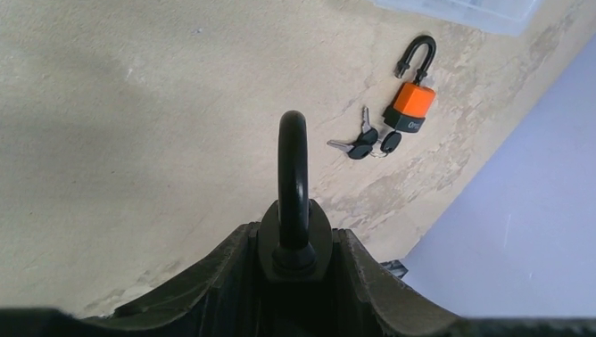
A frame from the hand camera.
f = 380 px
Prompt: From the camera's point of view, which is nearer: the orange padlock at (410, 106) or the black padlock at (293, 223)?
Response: The black padlock.

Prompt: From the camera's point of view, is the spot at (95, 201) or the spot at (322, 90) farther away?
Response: The spot at (322, 90).

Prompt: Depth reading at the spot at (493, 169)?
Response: 68.0 cm.

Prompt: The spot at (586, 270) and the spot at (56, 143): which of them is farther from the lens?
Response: The spot at (586, 270).

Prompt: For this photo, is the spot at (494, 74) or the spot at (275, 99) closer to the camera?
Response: The spot at (275, 99).

